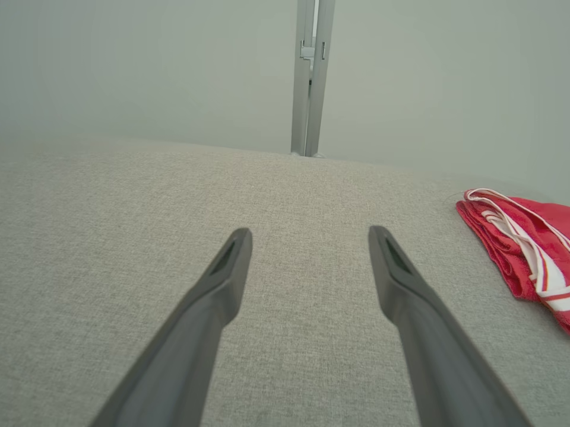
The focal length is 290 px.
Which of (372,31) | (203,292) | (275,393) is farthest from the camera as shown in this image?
(372,31)

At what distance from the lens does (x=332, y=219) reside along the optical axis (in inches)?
12.05

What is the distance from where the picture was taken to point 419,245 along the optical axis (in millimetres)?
281

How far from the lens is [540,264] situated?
22.9cm

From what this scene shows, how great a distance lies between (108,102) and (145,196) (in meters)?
0.623

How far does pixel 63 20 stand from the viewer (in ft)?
2.261

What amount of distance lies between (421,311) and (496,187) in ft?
1.483

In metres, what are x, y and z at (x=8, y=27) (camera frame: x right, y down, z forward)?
(-0.687, -0.462, 0.710)

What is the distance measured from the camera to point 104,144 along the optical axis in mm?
454

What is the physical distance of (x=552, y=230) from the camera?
0.900ft

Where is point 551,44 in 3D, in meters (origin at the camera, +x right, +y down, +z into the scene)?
(0.572, -0.365, 0.579)

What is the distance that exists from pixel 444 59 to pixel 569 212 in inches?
18.54

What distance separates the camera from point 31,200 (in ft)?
1.023

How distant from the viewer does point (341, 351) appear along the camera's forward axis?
0.631ft

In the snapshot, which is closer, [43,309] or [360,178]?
[43,309]

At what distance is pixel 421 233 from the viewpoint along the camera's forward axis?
29.8 centimetres

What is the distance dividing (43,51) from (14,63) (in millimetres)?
100

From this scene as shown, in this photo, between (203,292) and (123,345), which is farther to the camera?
(123,345)

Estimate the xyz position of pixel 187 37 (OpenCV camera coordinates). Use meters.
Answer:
(-0.223, -0.405, 0.674)

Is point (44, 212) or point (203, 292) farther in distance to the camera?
point (44, 212)

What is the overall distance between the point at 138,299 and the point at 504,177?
88.8 centimetres

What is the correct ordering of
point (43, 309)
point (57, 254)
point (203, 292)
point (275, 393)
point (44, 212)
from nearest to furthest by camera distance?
point (203, 292) < point (275, 393) < point (43, 309) < point (57, 254) < point (44, 212)

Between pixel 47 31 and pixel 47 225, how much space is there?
718 mm
